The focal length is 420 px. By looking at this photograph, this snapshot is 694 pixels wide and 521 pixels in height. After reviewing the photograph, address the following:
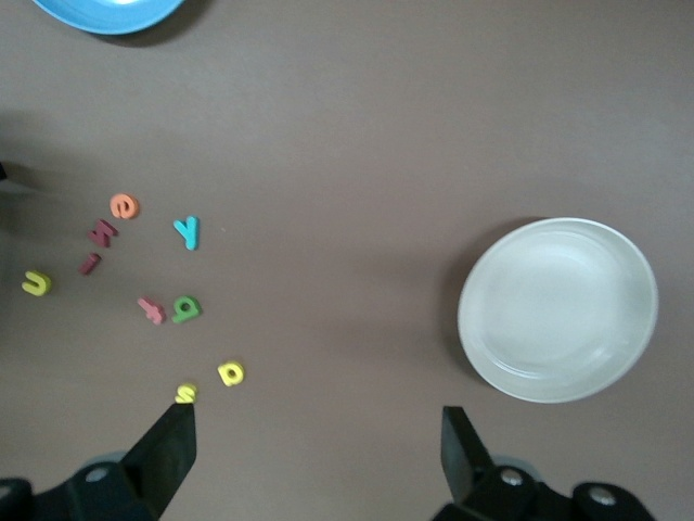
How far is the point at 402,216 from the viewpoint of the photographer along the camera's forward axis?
1.424 feet

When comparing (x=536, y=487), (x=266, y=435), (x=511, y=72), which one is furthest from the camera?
(x=266, y=435)

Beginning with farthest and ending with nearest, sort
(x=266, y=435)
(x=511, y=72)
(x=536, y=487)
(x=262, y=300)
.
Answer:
(x=266, y=435), (x=262, y=300), (x=511, y=72), (x=536, y=487)

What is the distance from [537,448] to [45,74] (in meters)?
0.669

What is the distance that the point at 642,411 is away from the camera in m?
0.470

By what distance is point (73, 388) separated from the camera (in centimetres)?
49.8

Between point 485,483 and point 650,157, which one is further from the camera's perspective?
point 650,157

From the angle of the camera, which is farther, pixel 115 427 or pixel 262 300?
pixel 115 427

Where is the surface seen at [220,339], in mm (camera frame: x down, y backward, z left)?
(87, -475, 147)

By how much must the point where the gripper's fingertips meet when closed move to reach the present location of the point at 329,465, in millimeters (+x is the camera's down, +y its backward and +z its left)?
(186, -342, 14)

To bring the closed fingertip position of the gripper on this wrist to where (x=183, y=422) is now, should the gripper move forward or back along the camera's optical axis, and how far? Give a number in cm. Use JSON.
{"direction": "back", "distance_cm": 2.6}

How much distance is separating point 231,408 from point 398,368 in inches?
8.01

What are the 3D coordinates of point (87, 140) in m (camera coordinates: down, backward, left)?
(-0.126, -0.431, 0.272)

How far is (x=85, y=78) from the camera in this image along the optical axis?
41.7cm

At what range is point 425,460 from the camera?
1.634ft

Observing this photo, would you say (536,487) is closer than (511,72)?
Yes

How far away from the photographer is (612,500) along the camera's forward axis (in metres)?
0.093

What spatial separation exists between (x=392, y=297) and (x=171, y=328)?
0.824 ft

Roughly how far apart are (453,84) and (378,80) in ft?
0.237

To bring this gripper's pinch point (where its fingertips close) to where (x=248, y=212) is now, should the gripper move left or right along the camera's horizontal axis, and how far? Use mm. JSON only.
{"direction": "left", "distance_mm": 95}

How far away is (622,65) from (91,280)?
589mm

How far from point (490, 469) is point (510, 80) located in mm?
387

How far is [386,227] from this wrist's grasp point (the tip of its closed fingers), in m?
0.294

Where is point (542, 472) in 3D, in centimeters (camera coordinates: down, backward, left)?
(25.0, -49.4, -22.9)

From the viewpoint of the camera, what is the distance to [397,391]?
47.9 cm

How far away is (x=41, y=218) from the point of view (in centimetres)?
45.2

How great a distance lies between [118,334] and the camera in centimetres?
47.9
